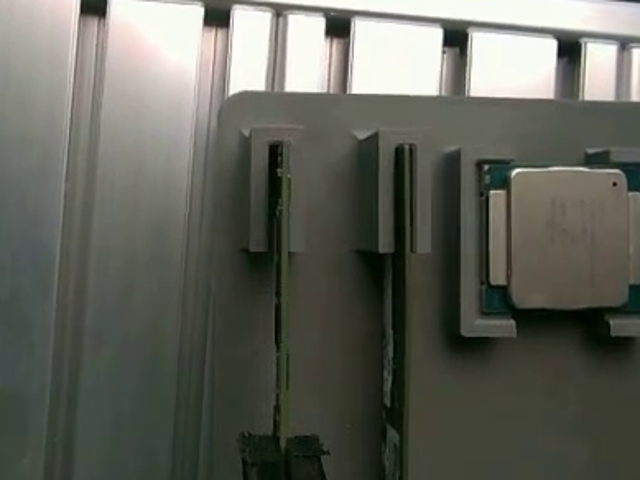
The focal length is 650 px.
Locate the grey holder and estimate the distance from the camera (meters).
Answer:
(547, 411), 0.215 meters

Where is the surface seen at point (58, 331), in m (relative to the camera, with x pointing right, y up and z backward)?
(-0.083, -0.029, -0.199)

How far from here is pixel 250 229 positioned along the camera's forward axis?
180 mm

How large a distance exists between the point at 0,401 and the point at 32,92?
99 millimetres

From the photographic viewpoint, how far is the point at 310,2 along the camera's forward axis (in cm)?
21.0

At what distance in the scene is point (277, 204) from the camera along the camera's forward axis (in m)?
0.181

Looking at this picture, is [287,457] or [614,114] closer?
[287,457]

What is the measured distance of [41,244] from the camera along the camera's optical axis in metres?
0.198

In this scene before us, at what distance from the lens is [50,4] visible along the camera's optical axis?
196 mm

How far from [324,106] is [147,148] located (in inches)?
2.29

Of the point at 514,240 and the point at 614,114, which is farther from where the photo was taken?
the point at 614,114

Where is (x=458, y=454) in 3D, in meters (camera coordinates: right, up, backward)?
(0.042, -0.066, -0.210)

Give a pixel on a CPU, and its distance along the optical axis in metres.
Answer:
(568, 235), 0.201 metres

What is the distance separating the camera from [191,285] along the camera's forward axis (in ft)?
0.673

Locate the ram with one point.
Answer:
[278, 296]

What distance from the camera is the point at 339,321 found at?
0.666 ft

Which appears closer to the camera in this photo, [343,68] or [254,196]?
[254,196]

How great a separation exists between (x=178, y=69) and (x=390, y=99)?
0.069m

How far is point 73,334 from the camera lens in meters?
0.200

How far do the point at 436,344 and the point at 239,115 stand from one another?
0.094 metres
